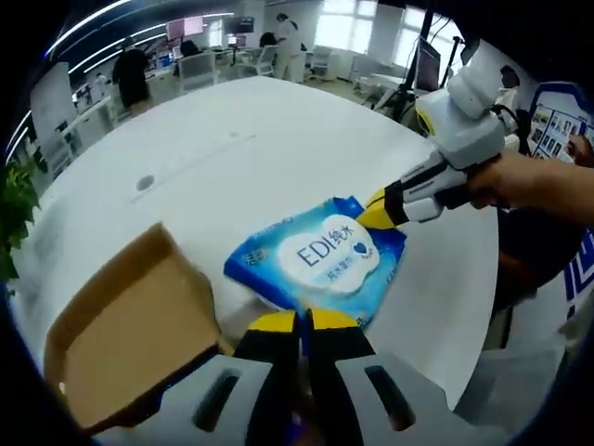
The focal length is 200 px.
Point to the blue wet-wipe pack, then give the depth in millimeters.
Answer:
(322, 255), 160 millimeters

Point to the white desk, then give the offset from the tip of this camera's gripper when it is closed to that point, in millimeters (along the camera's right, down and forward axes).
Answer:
(278, 140), offset (-50, -215, 251)

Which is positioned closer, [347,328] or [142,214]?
[347,328]

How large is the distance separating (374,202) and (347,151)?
20.3 cm

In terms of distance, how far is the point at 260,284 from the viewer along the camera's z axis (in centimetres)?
12.1

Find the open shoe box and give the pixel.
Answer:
(121,326)

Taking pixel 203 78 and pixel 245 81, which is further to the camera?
pixel 203 78

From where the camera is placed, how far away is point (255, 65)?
222.9cm

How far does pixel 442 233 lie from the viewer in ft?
0.885

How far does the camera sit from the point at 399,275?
219 mm

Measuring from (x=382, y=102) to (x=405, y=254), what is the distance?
2174 millimetres

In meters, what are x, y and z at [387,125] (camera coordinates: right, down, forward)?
(0.253, -0.292, 0.510)

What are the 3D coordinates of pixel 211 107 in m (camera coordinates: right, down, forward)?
(-0.295, -0.361, 0.493)

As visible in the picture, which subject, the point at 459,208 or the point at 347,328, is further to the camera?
the point at 459,208

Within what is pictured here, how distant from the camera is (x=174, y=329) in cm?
14.3

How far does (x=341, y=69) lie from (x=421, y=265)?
16.787 feet

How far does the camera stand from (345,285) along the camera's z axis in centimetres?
14.5

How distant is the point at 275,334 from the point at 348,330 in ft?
0.113

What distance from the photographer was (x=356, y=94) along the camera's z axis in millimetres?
2056

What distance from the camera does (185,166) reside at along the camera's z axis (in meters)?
0.305
